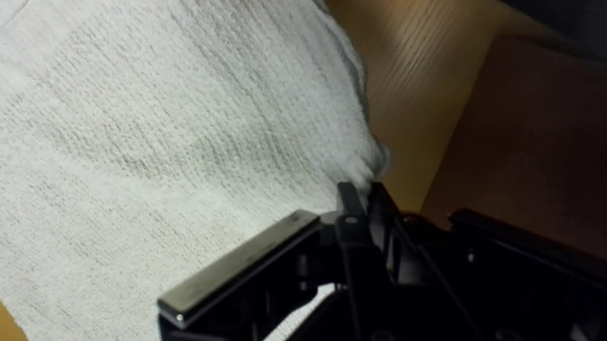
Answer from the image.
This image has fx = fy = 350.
> Between the point at (32, 154) and the point at (286, 241), which is further from where the shot was taken?
The point at (32, 154).
> Depth of the point at (148, 74) from the viewer?
Its depth is about 20 cm.
> Depth estimate for the point at (350, 244), please.
The depth is 11 cm.
> How far back from the lens is the point at (181, 298)?
9 cm, roughly.
> Is the point at (355, 202) located more distant from the camera compared to the point at (108, 83)?
no
> Tell me the distance between the point at (148, 74) and the point at (286, 241).
Best guess: 14 cm.
